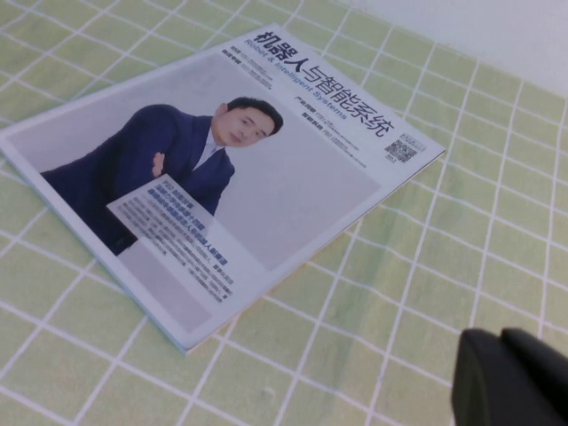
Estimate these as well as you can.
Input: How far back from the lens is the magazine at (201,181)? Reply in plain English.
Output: The magazine at (201,181) sits 40 centimeters from the camera.
